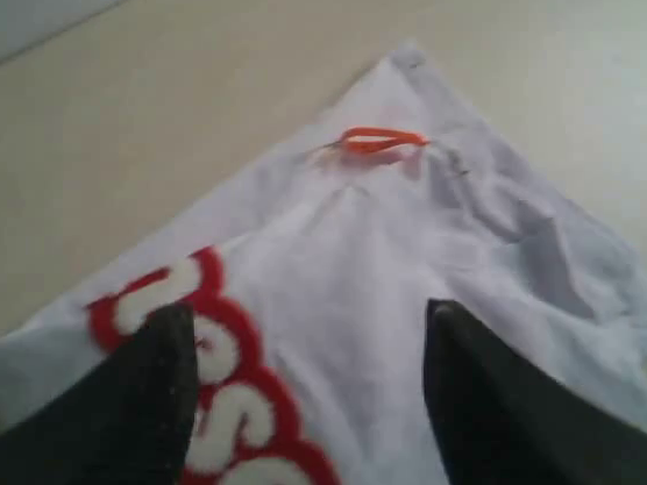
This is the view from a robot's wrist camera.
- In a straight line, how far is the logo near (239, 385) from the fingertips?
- 190 mm
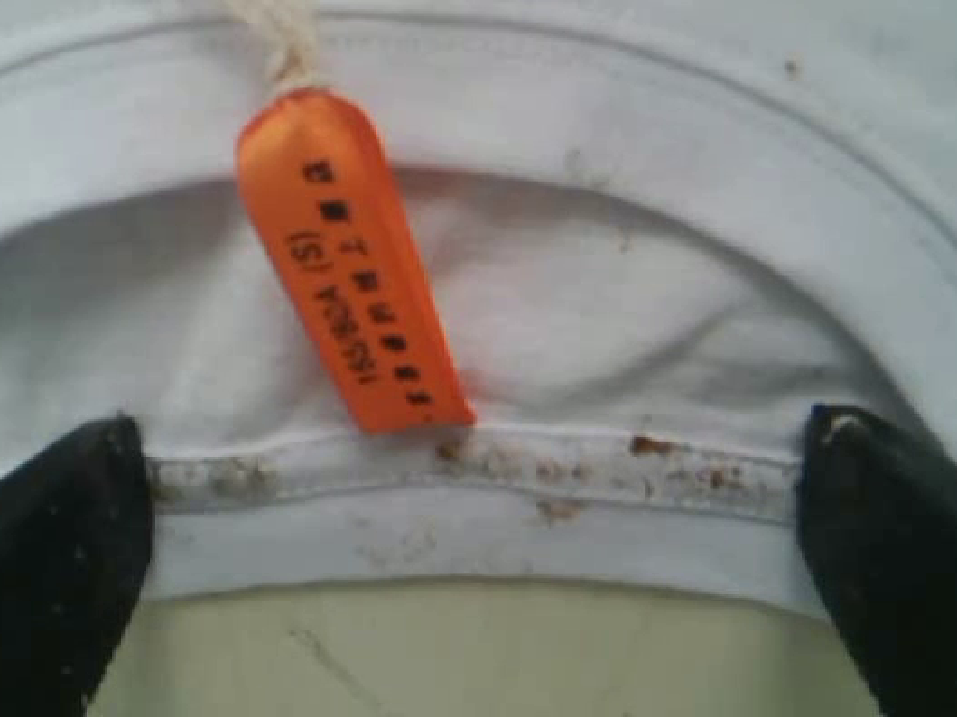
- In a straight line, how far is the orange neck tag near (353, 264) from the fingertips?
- 39 mm
